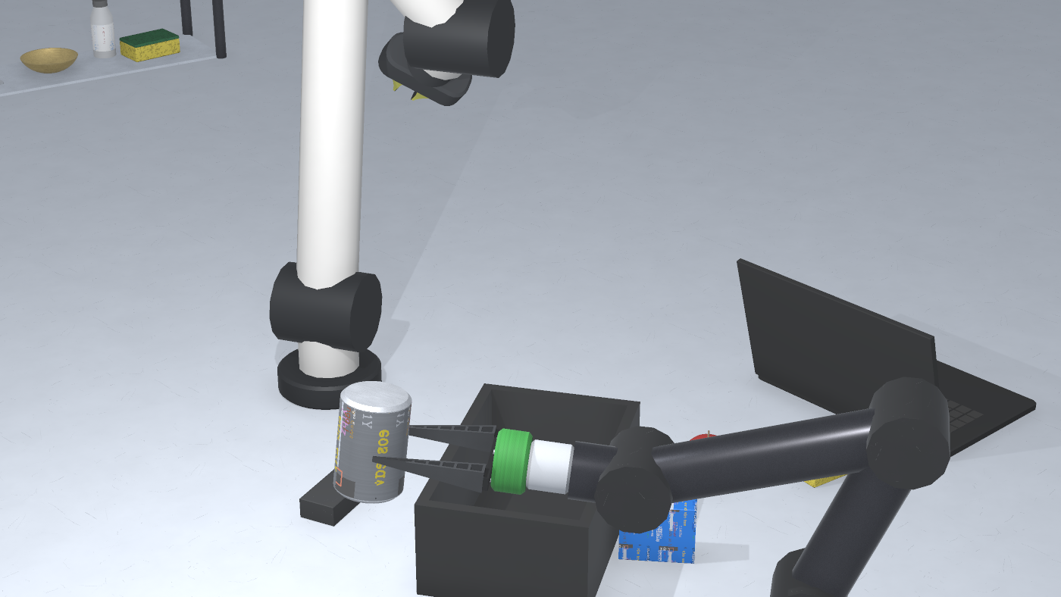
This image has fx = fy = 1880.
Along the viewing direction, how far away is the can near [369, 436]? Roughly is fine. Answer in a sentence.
From where the picture was taken, the can near [369, 436] is about 1.9 m away.
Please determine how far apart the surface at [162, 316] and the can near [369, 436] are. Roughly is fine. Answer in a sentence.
distance from the surface at [162, 316] to the can near [369, 436] is roughly 1.0 m
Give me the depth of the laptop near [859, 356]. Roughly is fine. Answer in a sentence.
From where the picture was taken, the laptop near [859, 356] is about 2.4 m away.
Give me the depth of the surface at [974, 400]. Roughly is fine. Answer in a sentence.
The camera depth at the surface at [974, 400] is 2.6 m.
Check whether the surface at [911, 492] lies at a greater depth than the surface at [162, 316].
no
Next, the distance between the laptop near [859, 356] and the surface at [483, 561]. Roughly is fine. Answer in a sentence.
The segment joining the laptop near [859, 356] and the surface at [483, 561] has a length of 0.6 m.
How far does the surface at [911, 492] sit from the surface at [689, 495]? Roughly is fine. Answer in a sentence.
Between the surface at [689, 495] and the surface at [911, 492], the distance is 0.6 m.
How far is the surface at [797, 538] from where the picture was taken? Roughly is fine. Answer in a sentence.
Judging by eye, the surface at [797, 538] is 2.3 m from the camera.
